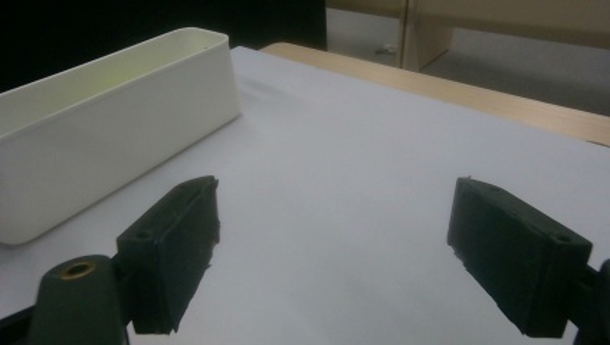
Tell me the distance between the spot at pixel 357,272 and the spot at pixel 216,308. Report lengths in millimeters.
102

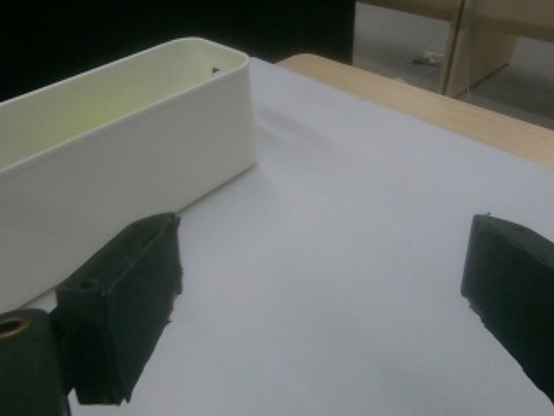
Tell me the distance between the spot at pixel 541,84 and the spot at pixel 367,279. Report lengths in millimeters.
1977

